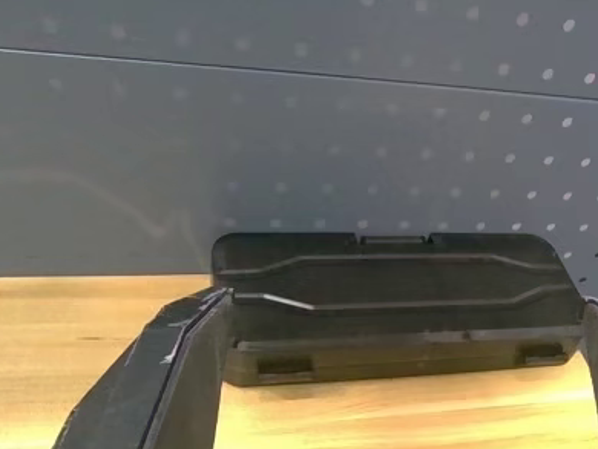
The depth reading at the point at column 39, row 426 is 0.29 m.
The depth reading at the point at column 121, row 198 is 0.31 m.
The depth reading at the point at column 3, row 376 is 0.31 m.
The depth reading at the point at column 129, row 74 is 0.27 m.
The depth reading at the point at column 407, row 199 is 0.34 m.
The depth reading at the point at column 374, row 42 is 0.27 m.
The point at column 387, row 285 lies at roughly 0.33 m from the camera.
